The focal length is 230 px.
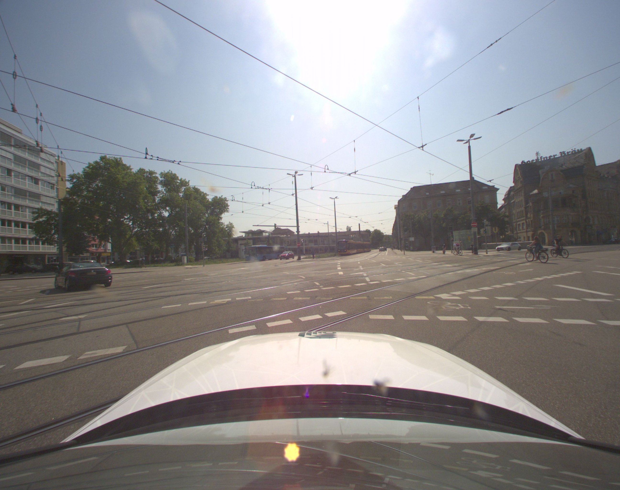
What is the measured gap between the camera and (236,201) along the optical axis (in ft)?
56.3

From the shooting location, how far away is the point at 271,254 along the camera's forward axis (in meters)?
47.4

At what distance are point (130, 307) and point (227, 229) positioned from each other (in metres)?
57.1

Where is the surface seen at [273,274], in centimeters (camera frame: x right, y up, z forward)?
(-276, -202, 1551)

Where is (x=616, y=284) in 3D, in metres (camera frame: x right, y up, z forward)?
(9.83, -1.30, 7.55)

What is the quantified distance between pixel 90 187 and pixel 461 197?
83744 millimetres

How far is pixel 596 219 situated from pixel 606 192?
11719 millimetres

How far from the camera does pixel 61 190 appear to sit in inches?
1917

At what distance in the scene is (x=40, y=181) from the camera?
140ft

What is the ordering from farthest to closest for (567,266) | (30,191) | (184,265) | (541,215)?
(541,215) > (30,191) > (184,265) > (567,266)

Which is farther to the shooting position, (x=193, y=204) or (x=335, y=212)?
(x=335, y=212)

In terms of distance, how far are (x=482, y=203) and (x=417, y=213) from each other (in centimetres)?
1659

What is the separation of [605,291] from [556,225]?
62755 millimetres

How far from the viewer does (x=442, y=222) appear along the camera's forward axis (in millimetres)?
59114

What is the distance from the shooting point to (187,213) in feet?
161

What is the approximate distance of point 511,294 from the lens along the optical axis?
6.48 m

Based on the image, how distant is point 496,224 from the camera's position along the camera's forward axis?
5468 cm

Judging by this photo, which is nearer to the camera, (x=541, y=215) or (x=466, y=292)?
(x=466, y=292)

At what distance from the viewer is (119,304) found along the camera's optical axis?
24.8 feet

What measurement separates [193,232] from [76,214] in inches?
733

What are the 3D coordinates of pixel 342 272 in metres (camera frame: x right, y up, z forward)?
(1.74, -1.75, 14.13)

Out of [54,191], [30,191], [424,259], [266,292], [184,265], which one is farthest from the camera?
[54,191]
